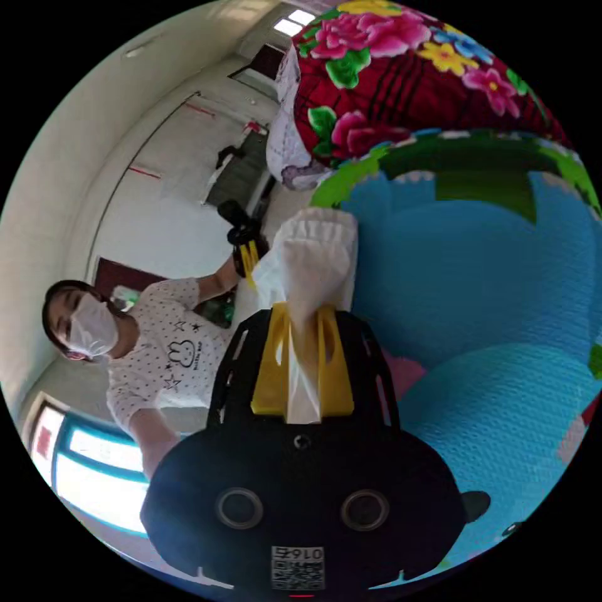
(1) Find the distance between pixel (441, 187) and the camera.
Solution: Maybe 17.6 cm.
